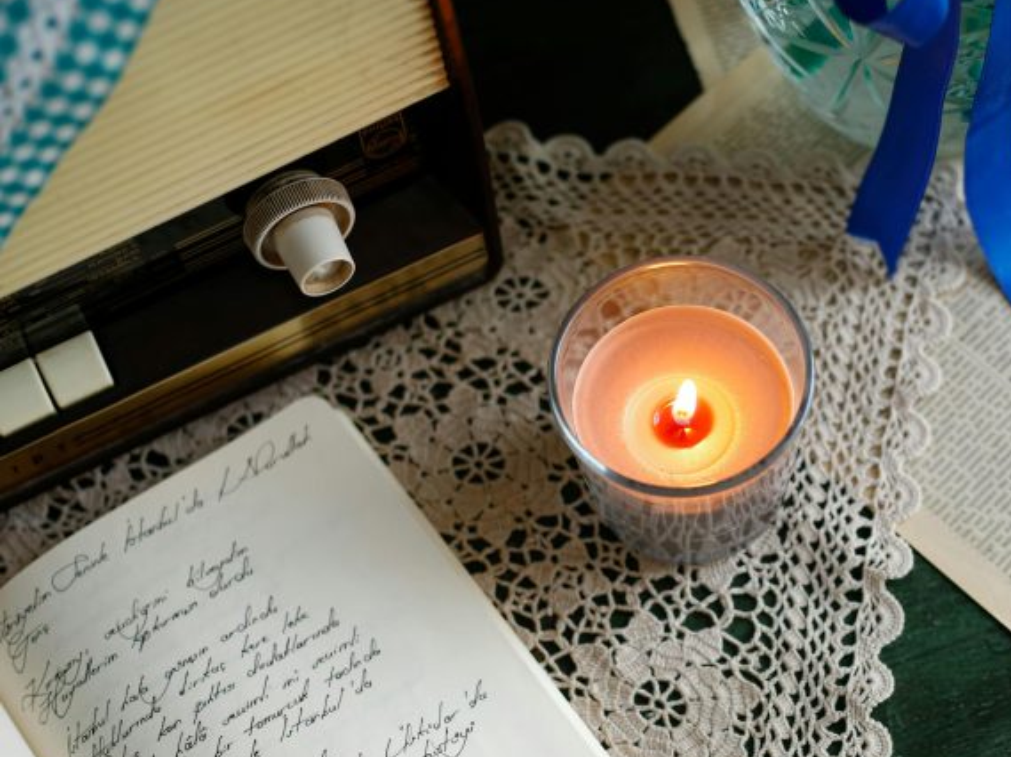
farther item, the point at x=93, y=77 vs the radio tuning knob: the radio tuning knob
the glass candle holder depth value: 0.63m
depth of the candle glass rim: 0.59m
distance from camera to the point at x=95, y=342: 0.64m
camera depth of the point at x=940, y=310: 0.69m
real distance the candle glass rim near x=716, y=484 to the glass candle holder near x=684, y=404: 0.05m
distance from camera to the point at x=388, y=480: 0.65m
